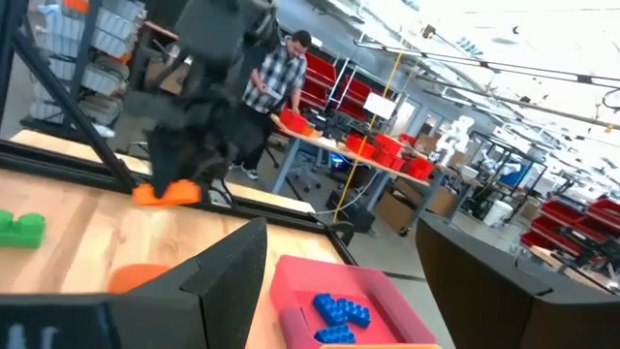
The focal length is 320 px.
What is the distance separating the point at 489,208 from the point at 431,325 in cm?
343.4

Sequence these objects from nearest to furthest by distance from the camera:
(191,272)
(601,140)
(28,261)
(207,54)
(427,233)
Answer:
(191,272), (427,233), (207,54), (28,261), (601,140)

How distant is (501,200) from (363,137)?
10.506 ft

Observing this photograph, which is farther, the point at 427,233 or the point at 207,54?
the point at 207,54

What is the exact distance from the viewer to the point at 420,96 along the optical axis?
531.1 centimetres

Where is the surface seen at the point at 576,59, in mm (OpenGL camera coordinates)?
(3370, 1480, -3936)

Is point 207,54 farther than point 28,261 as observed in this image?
No

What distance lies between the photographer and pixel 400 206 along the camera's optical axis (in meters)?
3.891

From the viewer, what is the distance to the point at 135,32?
240.7cm

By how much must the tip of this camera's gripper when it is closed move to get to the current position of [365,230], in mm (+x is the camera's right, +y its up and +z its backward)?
(567, -553, -3220)

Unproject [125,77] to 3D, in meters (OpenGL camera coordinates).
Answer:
(-1.624, 0.867, -2.717)

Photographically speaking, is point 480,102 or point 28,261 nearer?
point 28,261

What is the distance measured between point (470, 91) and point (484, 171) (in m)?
1.334

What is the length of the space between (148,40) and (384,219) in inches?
133.40

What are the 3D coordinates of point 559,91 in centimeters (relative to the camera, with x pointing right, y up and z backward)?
(366.9, 125.2, -458.4)

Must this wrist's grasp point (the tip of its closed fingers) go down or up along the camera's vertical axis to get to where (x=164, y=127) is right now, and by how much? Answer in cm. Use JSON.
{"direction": "up", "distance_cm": 6.6}

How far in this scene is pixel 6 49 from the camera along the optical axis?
1.532ft

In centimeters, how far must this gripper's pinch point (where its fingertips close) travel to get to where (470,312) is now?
4.6

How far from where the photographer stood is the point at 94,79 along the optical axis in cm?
232.4

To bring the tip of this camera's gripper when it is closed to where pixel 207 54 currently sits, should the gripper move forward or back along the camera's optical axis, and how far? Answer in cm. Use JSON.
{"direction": "forward", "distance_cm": 19.0}

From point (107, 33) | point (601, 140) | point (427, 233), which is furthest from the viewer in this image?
point (601, 140)

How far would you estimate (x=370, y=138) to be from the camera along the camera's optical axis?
3128 mm

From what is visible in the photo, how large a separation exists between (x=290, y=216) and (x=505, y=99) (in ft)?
17.459

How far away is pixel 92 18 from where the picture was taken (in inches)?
81.35

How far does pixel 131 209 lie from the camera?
1.912 feet

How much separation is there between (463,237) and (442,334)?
2593mm

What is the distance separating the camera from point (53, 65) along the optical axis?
2140 mm
